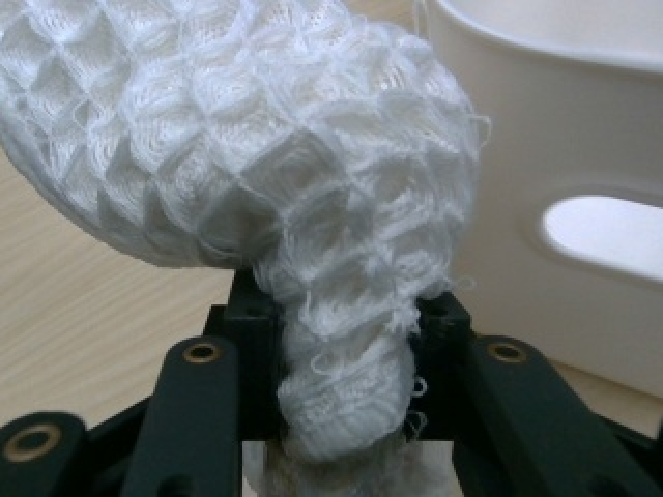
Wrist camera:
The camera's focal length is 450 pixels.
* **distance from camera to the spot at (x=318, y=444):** 75 mm
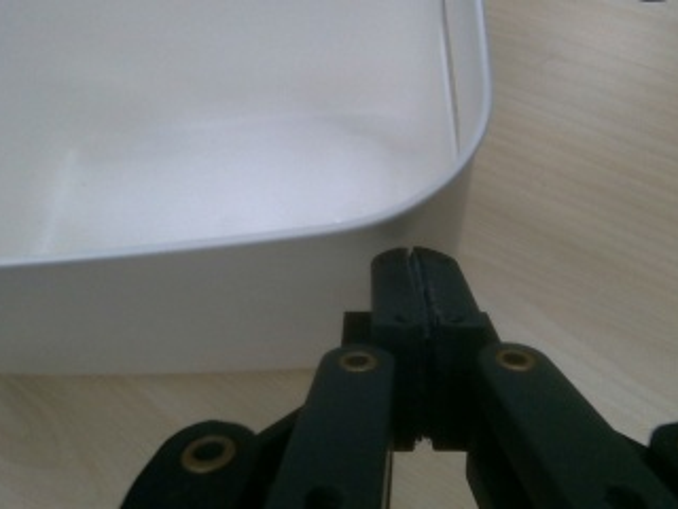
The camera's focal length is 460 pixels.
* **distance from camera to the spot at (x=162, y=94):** 307 mm
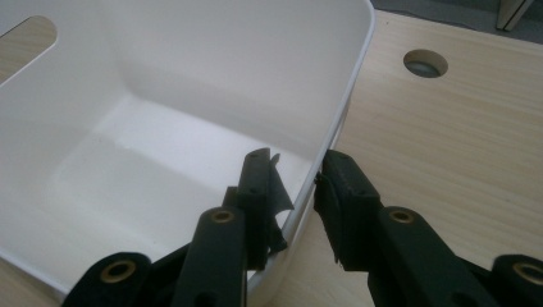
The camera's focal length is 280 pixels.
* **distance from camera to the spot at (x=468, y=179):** 247 mm
